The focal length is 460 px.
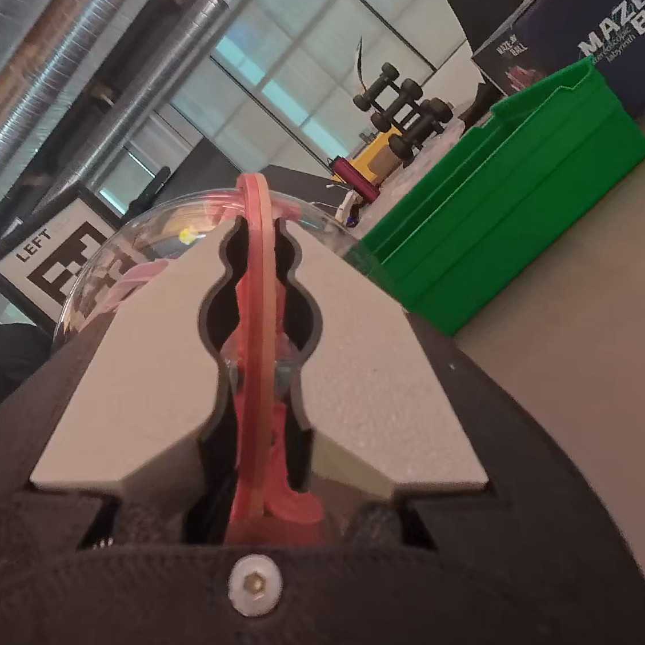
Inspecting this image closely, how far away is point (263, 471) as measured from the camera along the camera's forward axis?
12.9 centimetres

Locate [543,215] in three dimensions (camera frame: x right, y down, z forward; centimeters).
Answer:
(19.6, -10.1, 44.2)

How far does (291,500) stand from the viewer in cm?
14.0

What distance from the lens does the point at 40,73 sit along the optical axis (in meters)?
2.860

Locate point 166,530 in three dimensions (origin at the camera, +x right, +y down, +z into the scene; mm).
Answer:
(-21, 26, 61)

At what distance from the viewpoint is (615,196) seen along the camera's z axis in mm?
433

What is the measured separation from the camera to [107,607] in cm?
4.9

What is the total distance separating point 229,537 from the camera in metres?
0.129

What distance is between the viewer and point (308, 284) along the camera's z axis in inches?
4.06

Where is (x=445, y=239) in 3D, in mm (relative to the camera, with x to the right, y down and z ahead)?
(109, -80, 437)

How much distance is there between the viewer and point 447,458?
0.239ft

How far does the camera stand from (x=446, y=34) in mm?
4852
